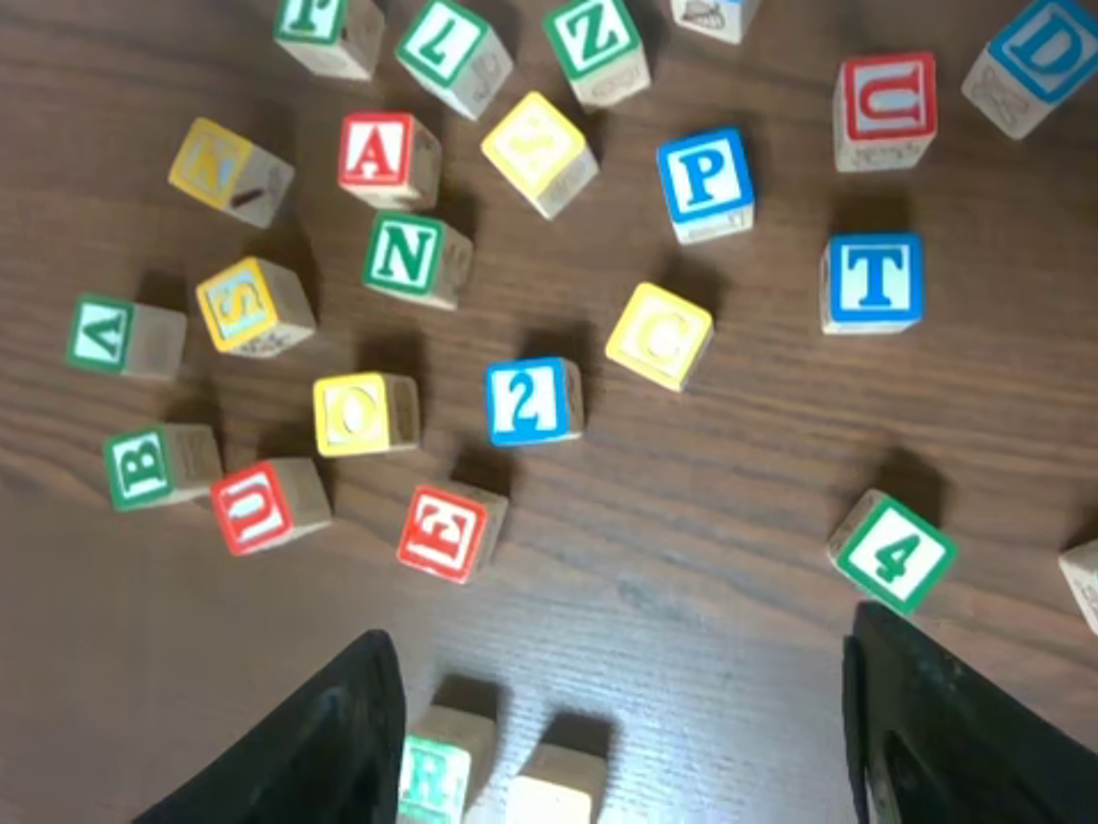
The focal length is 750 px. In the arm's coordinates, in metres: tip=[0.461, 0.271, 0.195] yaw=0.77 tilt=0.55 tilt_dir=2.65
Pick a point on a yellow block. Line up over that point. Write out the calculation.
Yellow block: at (664, 330)
Where the gripper would land: (699, 547)
Error right in the picture ~ -0.010 m
Error up in the picture ~ 0.078 m
Picture right, in the arm's axes = (cos(yaw), sin(yaw)) = (cos(0.77), sin(0.77)) = (0.718, 0.696)
Picture up, in the arm's axes = (-sin(yaw), cos(yaw)) = (-0.696, 0.718)
Move = error right * picture right + error up * picture up = -0.010 * (0.718, 0.696) + 0.078 * (-0.696, 0.718) = (-0.061, 0.049) m
Goal = tip + move = (0.461, 0.271) + (-0.061, 0.049) = (0.400, 0.320) m
Length of the move = sqrt((-0.061)**2 + 0.049**2) = 0.078 m
Lined up already (within 0.02 m)? 0.078 >= 0.02, so no
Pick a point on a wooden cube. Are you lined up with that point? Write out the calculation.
Wooden cube: at (227, 172)
Where the gripper would land: (699, 547)
Error right in the picture ~ -0.188 m
Error up in the picture ~ 0.148 m
Picture right, in the arm's axes = (cos(yaw), sin(yaw)) = (cos(0.77), sin(0.77)) = (0.718, 0.696)
Picture up, in the arm's axes = (-sin(yaw), cos(yaw)) = (-0.696, 0.718)
Move = error right * picture right + error up * picture up = -0.188 * (0.718, 0.696) + 0.148 * (-0.696, 0.718) = (-0.238, -0.025) m
Goal = tip + move = (0.461, 0.271) + (-0.238, -0.025) = (0.223, 0.246) m
Length of the move = sqrt((-0.238)**2 + (-0.025)**2) = 0.239 m
Lined up (within 0.02 m)? 0.239 >= 0.02, so no
